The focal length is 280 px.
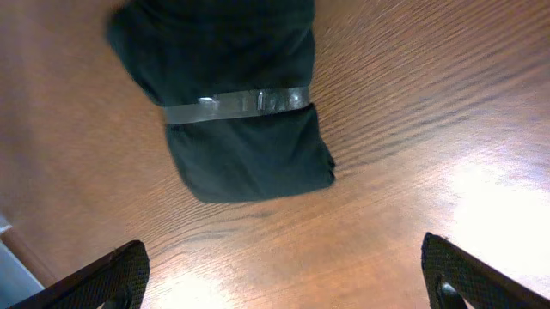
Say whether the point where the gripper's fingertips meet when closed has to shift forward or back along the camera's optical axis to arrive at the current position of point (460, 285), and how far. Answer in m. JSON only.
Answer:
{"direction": "back", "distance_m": 0.020}

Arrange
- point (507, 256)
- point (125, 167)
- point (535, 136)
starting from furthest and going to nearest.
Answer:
point (125, 167) > point (507, 256) > point (535, 136)

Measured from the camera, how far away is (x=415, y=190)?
203 millimetres

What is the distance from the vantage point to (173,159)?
231 millimetres

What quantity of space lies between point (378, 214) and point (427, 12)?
0.464 ft

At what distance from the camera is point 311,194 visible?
0.726 ft

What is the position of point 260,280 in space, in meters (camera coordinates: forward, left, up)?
(0.261, 0.011, -0.119)

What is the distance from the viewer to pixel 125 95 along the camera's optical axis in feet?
0.742

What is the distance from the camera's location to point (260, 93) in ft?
0.613

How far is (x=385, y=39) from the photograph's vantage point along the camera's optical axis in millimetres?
175

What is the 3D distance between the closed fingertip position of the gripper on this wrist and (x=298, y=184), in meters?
0.120

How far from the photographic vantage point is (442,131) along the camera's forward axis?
0.611 feet

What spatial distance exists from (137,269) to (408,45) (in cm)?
18.7

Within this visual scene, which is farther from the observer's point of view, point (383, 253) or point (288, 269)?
point (288, 269)

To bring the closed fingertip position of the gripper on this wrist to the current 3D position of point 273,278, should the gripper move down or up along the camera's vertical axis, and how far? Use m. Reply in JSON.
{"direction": "down", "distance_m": 0.081}

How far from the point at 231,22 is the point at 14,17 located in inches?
7.35

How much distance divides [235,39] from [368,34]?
0.087 meters

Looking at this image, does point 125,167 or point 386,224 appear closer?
point 386,224

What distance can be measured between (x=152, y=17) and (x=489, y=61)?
0.730 ft

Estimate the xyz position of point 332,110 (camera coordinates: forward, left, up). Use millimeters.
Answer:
(196, -42, 30)

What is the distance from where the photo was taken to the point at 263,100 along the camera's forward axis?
187 mm

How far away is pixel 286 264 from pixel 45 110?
0.257m

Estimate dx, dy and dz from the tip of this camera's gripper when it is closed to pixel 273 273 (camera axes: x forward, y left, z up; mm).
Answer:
(161, -1, -75)

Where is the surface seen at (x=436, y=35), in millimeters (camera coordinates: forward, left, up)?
(169, -101, 72)

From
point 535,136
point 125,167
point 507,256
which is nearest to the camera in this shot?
point 535,136

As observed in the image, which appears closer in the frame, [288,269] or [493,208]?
[493,208]

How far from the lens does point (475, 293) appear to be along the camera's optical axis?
0.069 metres
